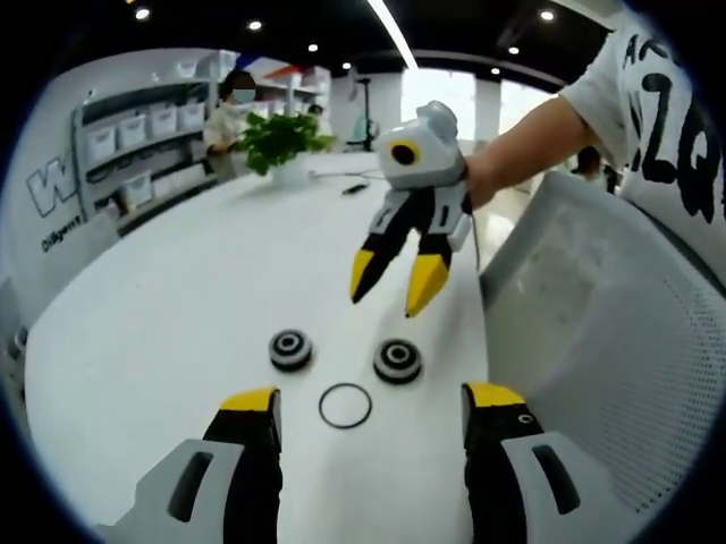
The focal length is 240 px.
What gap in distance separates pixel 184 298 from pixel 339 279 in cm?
24.8

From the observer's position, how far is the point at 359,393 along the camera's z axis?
0.626 ft

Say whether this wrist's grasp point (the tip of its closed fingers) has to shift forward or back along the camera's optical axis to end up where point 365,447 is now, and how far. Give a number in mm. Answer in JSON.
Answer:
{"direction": "forward", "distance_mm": 35}

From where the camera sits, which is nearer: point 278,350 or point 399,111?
point 278,350

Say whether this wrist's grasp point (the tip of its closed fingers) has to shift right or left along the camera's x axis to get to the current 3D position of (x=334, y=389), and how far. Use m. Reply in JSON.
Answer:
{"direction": "left", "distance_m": 0.034}

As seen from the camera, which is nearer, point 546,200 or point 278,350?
point 278,350

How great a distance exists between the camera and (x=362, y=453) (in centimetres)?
14.6

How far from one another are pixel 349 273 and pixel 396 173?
164mm

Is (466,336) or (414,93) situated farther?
(414,93)

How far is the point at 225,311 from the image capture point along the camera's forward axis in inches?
10.76

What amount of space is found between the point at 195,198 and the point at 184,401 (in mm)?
1075

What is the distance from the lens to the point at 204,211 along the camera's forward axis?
672mm

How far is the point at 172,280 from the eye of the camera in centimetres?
33.1

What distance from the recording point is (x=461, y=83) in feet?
11.133

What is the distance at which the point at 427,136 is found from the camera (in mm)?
177

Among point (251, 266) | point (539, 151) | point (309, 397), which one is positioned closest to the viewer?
point (309, 397)

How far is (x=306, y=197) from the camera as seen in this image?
67.5 cm

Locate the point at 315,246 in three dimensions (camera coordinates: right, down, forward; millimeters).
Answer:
(-92, -55, 410)

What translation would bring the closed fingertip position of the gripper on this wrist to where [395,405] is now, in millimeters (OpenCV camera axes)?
(19, 48, 66)

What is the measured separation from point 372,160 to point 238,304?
4.175ft

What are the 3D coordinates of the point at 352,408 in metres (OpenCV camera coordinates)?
(-0.014, 0.108, 0.179)

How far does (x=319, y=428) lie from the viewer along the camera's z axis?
0.162m

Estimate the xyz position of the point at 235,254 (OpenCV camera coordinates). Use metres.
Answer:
(-0.248, -0.044, 0.399)

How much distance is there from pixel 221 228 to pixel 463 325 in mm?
573

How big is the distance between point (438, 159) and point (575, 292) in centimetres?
18.7

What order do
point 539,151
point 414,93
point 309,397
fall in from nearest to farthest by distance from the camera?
1. point 309,397
2. point 539,151
3. point 414,93

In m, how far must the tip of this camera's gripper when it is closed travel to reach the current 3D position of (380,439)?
0.077
